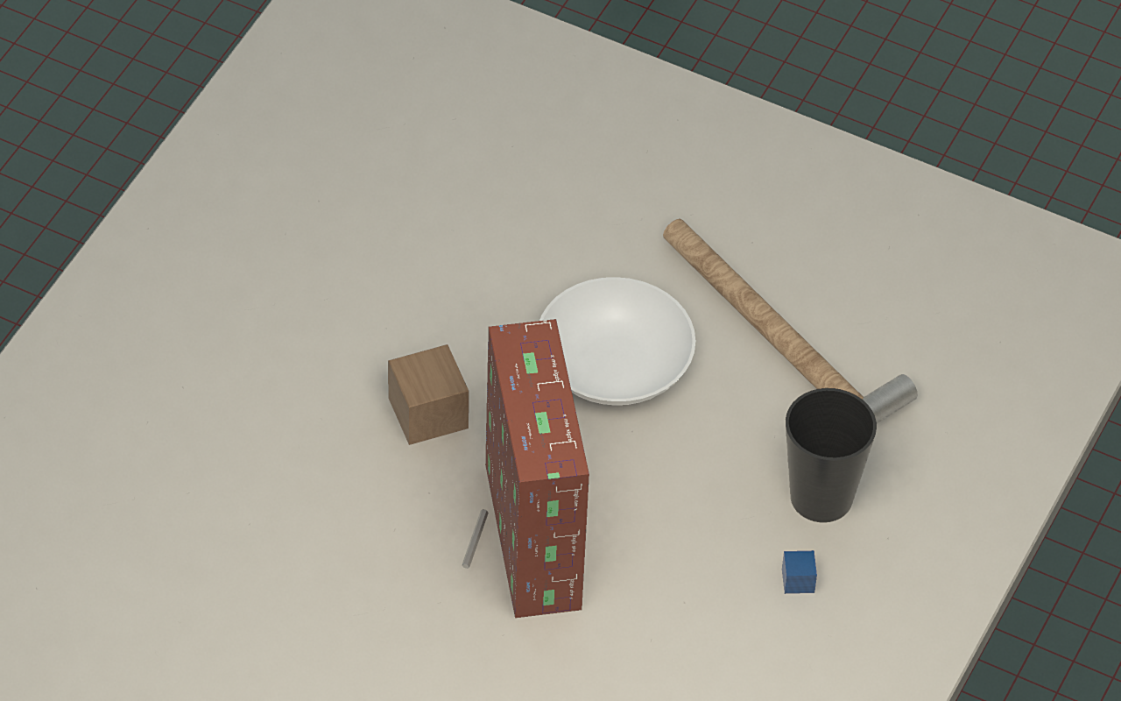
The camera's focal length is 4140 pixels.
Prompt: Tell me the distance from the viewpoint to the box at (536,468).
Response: 11.5ft.

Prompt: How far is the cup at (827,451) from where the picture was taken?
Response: 12.2ft.

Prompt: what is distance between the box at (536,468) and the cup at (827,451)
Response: 1.1ft.

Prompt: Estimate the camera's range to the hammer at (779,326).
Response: 12.6ft.

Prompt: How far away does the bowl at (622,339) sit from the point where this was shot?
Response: 12.6ft.

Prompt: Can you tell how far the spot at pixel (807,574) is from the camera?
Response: 12.0ft.

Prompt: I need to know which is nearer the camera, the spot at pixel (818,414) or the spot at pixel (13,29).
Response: The spot at pixel (818,414).

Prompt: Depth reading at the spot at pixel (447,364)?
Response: 12.3ft.

